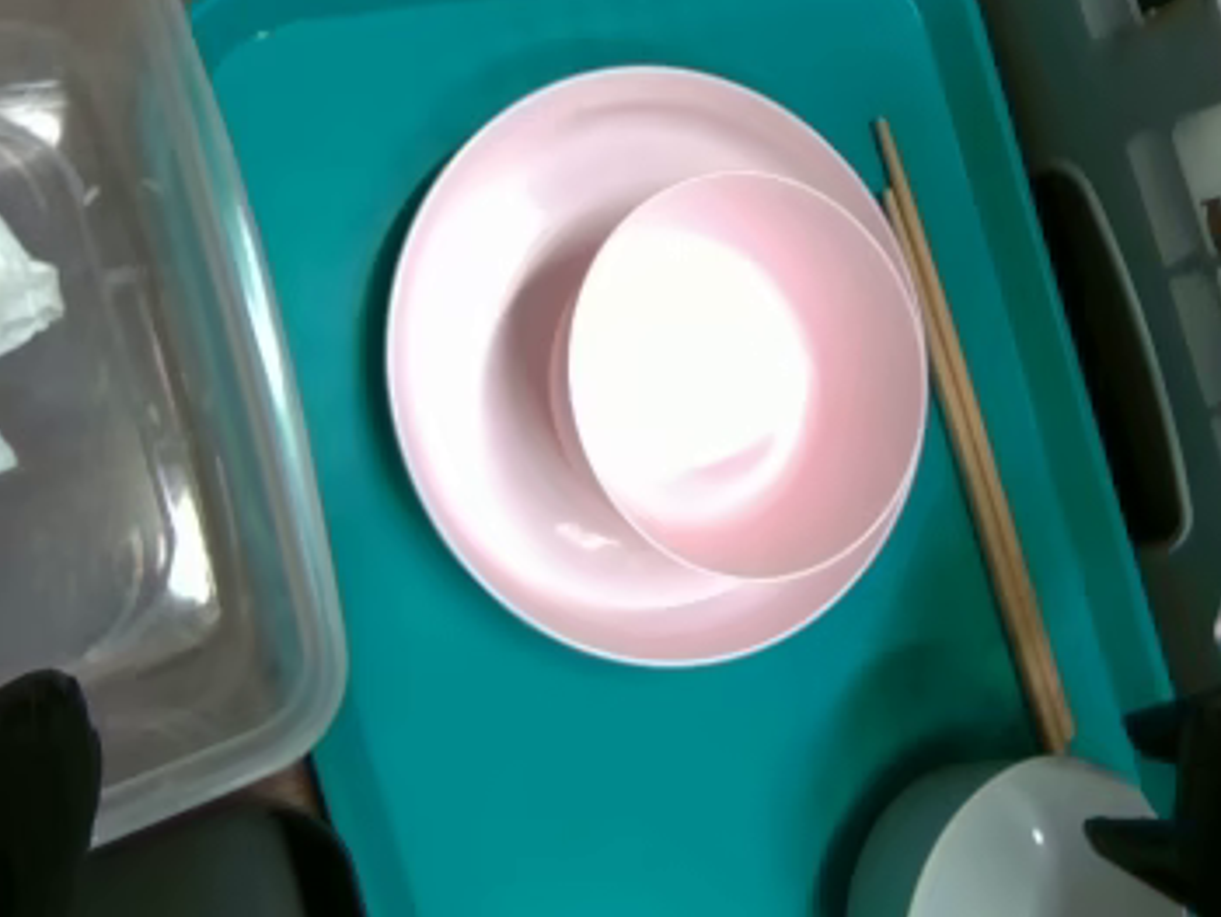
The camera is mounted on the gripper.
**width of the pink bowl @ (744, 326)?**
Just about 11.3 centimeters.

